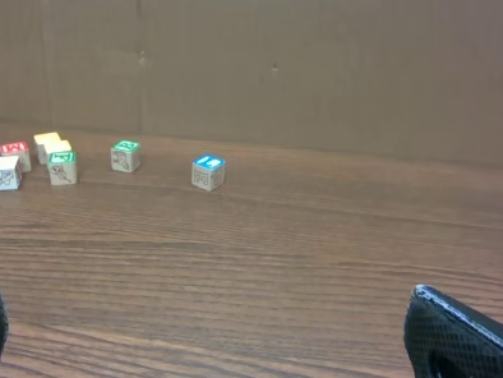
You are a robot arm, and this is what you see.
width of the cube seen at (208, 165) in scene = 3.8 centimeters
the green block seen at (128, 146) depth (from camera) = 53.0 centimeters
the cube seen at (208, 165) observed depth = 49.3 centimeters
